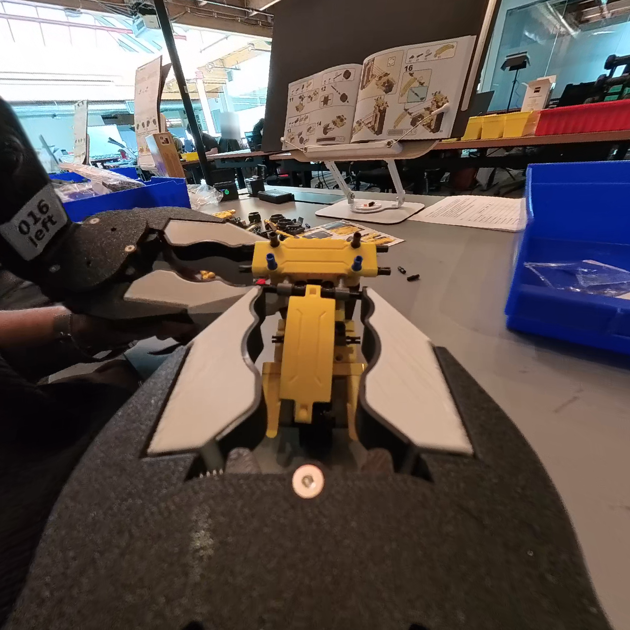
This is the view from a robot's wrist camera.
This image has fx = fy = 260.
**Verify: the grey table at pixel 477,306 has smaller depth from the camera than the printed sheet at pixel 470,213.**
Yes

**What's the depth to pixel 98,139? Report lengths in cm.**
480.0 cm

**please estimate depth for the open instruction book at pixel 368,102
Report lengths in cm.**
45.7 cm

